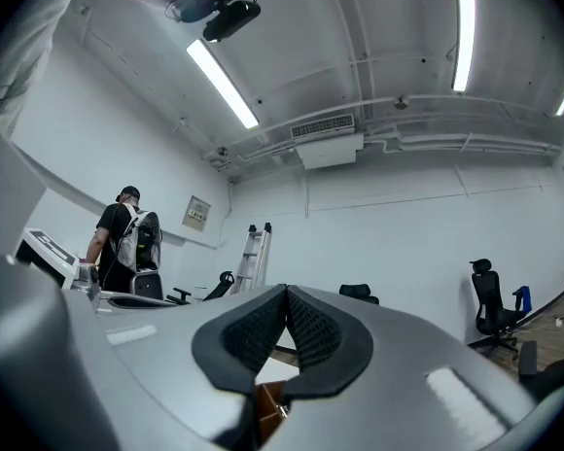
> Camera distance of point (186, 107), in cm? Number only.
315
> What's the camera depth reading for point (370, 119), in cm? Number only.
302
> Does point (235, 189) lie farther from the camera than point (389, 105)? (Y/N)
Y
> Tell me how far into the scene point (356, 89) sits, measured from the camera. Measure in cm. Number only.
263
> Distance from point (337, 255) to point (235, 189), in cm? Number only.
482
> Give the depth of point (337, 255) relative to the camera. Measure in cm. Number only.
348
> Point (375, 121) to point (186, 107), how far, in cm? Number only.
539
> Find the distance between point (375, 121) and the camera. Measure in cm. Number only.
297
